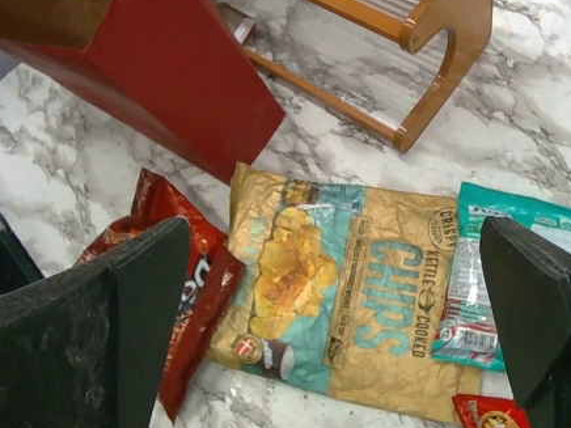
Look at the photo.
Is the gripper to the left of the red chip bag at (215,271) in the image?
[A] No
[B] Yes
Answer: A
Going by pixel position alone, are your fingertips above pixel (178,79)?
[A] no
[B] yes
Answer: A
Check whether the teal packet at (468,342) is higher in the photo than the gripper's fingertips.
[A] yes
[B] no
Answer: B
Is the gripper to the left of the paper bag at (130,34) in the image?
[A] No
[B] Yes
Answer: A
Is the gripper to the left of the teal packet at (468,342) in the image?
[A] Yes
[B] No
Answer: A
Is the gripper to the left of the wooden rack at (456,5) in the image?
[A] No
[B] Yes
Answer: B
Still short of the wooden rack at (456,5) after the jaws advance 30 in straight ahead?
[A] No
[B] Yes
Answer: A
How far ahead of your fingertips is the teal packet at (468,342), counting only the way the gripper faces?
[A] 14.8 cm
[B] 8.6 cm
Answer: B
